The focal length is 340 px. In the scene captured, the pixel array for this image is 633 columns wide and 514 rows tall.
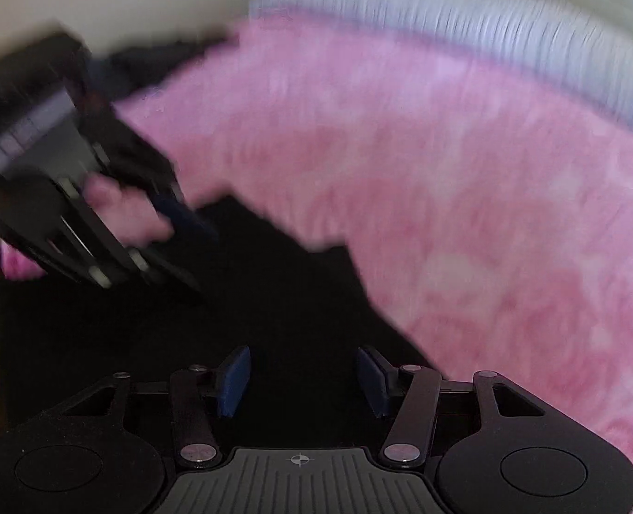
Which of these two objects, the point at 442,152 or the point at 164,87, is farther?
the point at 164,87

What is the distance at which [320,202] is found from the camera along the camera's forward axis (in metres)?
0.335

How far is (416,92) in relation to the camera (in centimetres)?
47.3

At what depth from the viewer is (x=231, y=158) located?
39.7cm

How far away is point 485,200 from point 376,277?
0.497ft

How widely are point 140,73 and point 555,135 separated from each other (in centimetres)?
68.2

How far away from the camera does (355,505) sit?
4.4 cm

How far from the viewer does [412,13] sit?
1.828ft

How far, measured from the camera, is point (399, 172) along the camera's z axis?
0.355 meters

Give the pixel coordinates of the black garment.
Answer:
(254, 320)

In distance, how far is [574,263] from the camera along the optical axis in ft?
0.858

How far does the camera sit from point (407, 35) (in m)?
0.588

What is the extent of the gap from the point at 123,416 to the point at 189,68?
719 millimetres

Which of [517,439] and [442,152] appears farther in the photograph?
[442,152]

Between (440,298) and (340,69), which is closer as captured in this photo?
(440,298)

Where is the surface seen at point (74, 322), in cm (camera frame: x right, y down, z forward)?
(-17.3, 4.6, 20.2)

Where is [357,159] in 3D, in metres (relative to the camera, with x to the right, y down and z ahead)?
(0.046, -0.107, 0.374)

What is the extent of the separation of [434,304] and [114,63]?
625 mm
